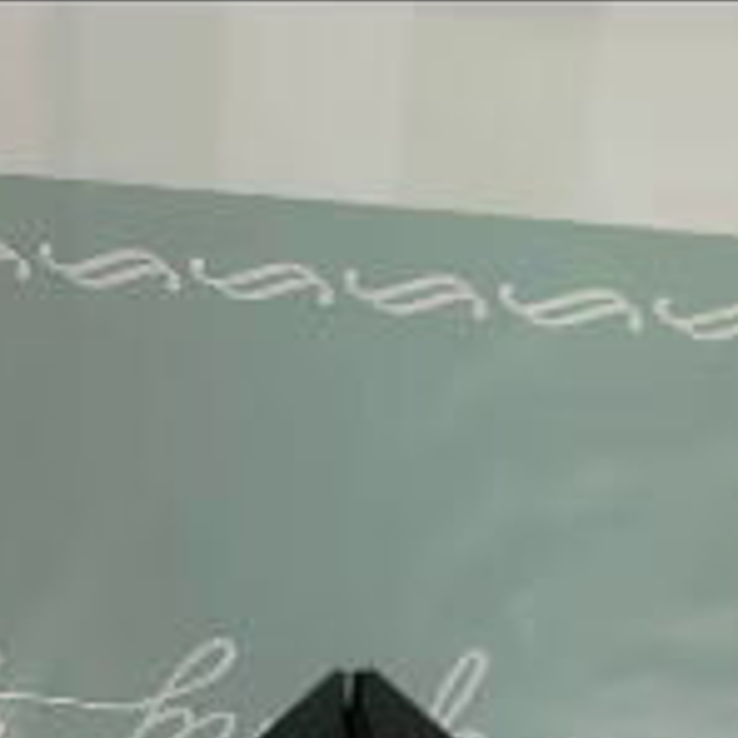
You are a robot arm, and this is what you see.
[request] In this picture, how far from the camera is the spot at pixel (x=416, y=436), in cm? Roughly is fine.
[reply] 29 centimeters
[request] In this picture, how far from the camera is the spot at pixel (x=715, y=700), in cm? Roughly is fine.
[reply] 30 centimeters
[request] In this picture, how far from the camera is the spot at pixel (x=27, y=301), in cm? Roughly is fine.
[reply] 28 centimeters
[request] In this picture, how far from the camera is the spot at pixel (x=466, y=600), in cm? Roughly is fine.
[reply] 30 centimeters
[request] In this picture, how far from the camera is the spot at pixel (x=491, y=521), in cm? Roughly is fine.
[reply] 29 centimeters
